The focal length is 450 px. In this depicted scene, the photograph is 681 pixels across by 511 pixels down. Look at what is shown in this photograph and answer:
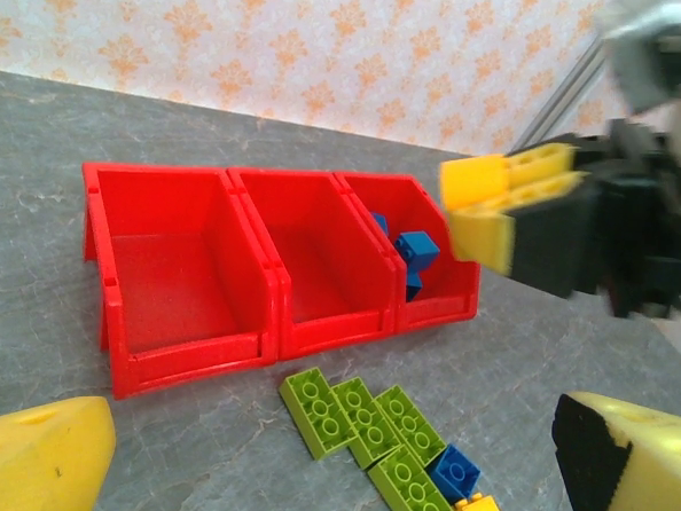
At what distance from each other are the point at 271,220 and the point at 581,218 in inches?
13.16

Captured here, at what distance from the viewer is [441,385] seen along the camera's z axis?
1.462 feet

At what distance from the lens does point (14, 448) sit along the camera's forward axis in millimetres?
69

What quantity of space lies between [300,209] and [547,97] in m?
0.661

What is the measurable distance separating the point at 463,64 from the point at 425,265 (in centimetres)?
45.3

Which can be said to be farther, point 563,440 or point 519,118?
point 519,118

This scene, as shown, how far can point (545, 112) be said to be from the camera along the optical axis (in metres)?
0.908

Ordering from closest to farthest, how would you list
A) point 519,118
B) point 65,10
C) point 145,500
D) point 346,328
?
point 145,500 → point 346,328 → point 65,10 → point 519,118

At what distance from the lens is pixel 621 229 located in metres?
0.207

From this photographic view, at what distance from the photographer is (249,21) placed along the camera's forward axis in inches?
23.32

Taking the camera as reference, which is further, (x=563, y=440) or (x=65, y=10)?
(x=65, y=10)

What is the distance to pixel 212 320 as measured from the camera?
1.268 ft

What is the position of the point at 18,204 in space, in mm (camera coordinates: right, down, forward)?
(-288, -46, 390)

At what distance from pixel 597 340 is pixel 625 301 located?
18.66 inches

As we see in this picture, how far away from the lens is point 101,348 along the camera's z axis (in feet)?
1.075

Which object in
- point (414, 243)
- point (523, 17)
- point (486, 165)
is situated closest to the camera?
point (486, 165)

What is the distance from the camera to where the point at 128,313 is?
35.9cm

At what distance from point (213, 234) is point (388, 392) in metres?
0.214

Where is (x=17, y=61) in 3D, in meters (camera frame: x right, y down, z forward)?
(-0.391, -0.236, 0.525)

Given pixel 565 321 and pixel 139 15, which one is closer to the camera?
pixel 139 15

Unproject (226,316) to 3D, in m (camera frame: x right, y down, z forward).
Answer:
(-0.100, 0.054, 0.394)

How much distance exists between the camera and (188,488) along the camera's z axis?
0.960 feet

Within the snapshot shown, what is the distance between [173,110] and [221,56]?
10.3 centimetres
